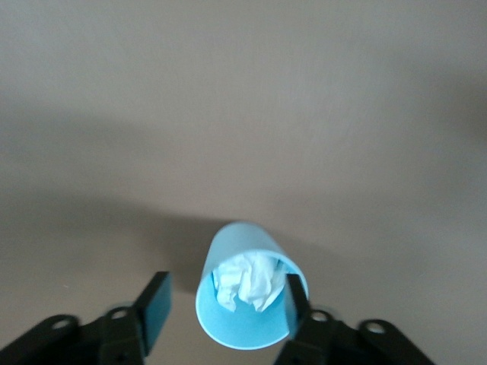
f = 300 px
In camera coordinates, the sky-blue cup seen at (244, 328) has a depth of 0.207 metres.
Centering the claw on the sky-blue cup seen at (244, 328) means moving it 0.009 metres right and 0.042 metres down.
